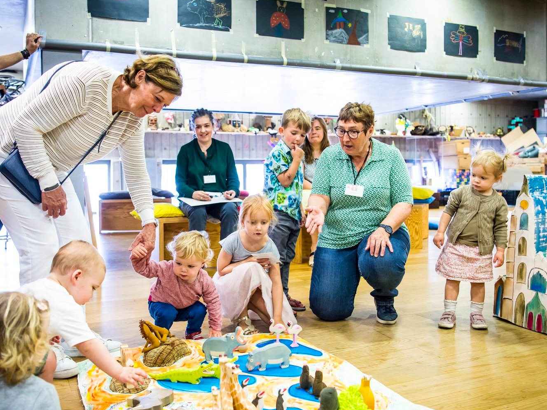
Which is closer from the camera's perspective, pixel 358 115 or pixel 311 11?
pixel 358 115

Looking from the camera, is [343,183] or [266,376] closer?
[266,376]

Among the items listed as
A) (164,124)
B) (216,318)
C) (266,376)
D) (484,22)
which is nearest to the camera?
(266,376)

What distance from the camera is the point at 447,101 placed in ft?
19.9

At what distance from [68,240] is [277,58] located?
2358 millimetres

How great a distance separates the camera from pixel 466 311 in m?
2.88

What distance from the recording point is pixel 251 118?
10.2m

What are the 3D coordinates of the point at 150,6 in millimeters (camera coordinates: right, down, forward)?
(-837, -1347, 3544)

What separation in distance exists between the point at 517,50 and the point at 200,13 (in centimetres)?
309

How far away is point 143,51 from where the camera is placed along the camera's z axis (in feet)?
11.4

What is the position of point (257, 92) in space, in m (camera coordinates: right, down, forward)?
(-0.16, -1.11, 5.12)

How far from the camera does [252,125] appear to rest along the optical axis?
33.3ft

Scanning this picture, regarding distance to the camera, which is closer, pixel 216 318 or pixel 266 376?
pixel 266 376

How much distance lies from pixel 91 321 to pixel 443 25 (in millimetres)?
3819

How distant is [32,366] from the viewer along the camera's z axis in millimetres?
1060

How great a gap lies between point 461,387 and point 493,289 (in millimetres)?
1719

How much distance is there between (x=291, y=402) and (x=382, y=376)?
1.47ft

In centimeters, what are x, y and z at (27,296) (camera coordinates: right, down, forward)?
(-52, 19, 108)

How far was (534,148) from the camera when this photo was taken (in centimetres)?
1069

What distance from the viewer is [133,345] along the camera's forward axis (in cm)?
231

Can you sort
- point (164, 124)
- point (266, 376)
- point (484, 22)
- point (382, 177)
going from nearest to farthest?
1. point (266, 376)
2. point (382, 177)
3. point (484, 22)
4. point (164, 124)

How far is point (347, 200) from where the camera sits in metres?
2.76

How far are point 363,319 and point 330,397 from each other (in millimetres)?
1405
